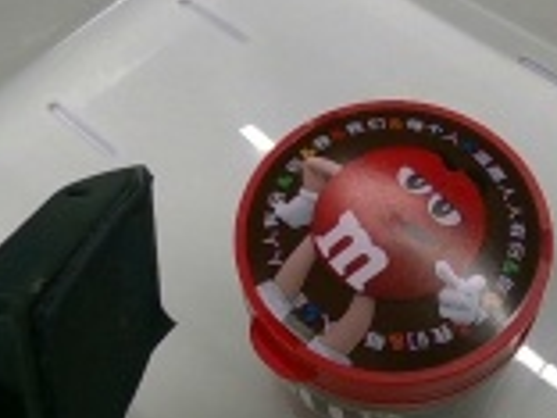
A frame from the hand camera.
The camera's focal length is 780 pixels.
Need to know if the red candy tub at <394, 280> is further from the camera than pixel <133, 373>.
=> Yes.
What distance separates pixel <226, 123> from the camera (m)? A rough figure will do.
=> Maybe 0.27 meters.
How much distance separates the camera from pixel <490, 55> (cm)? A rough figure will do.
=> 27 centimeters, roughly.
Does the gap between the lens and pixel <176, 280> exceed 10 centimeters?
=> Yes.
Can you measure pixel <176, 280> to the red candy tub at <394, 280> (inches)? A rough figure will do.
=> Roughly 4 inches.
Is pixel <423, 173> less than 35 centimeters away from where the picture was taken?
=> Yes.
